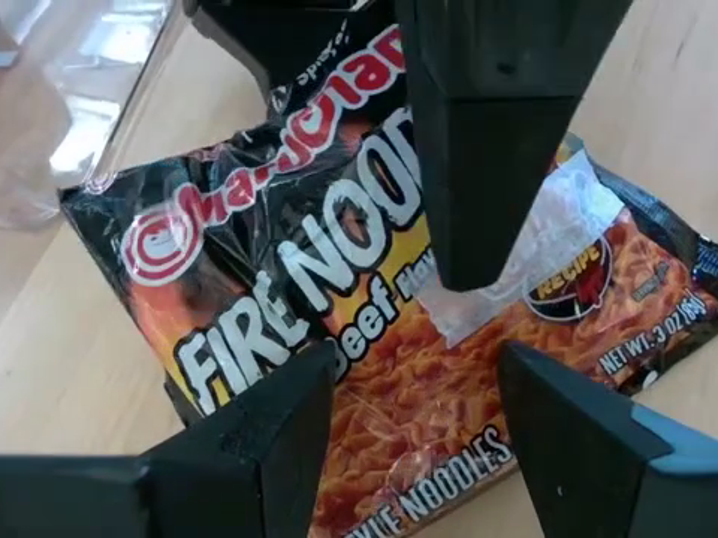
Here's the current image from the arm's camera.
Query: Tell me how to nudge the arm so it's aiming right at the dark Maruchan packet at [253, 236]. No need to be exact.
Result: Left: 4 centimetres; up: 3 centimetres.
